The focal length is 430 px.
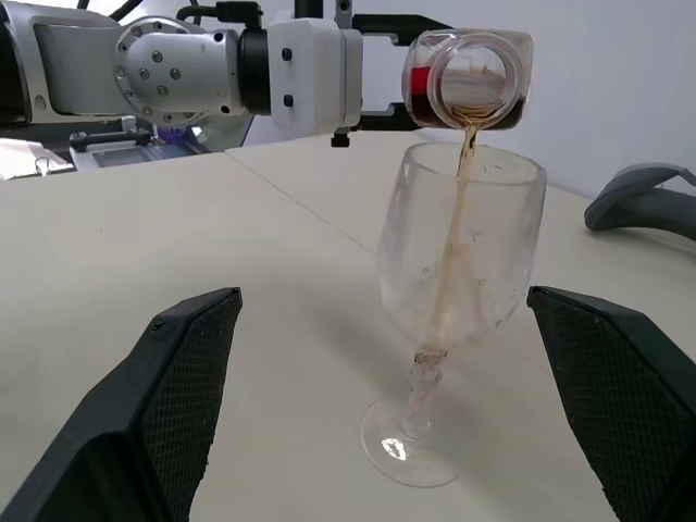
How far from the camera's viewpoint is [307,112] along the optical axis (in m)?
0.20

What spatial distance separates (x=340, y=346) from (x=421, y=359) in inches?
4.24

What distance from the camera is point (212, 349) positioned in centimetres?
8.3

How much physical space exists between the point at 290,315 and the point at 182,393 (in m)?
0.29

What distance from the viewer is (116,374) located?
65mm

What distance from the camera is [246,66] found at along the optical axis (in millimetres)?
222

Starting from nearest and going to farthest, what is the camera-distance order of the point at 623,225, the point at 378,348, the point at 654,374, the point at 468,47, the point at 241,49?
1. the point at 654,374
2. the point at 468,47
3. the point at 241,49
4. the point at 378,348
5. the point at 623,225

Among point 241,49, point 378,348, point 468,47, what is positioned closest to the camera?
point 468,47

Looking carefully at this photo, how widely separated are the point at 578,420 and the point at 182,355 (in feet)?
0.25

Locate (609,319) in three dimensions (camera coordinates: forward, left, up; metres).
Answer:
(0.076, -0.048, -0.010)

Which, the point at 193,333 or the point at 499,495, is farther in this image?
the point at 499,495

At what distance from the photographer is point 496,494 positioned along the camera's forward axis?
0.771 ft

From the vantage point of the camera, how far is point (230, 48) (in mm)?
217

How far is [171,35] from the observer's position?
21.1cm

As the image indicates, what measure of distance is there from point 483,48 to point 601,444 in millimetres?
147

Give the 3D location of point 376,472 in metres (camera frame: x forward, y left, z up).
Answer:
(0.244, -0.020, -0.119)

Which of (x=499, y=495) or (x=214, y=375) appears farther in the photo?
(x=499, y=495)

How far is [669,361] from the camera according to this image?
66mm

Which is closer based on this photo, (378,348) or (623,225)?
(378,348)

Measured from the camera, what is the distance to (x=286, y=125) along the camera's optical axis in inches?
8.25

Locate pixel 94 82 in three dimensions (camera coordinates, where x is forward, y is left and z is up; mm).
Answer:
(225, 132, 97)

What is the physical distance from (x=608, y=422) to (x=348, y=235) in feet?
1.38

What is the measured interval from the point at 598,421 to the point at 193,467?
0.236 ft
